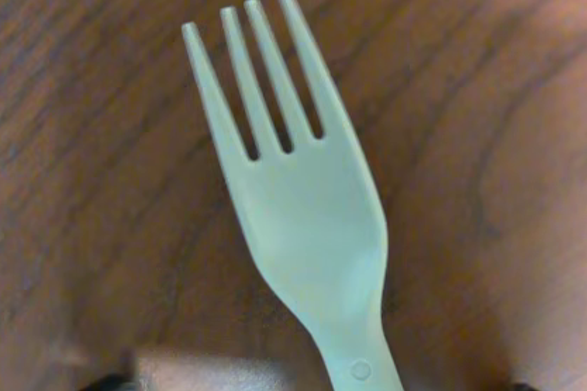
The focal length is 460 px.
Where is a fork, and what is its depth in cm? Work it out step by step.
Pixel: (301, 191)
Endpoints: (264, 278), (385, 236)
Size in the image = sqrt((385 - 264)^2 + (278 - 236)^2) = 128 px
Real size: about 2.5 cm
Distance = focal length * real size / size in the image = 460 * 2.5 / 128 = 9.0 cm
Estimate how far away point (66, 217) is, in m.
0.091
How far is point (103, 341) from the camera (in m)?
0.097
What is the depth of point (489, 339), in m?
0.095
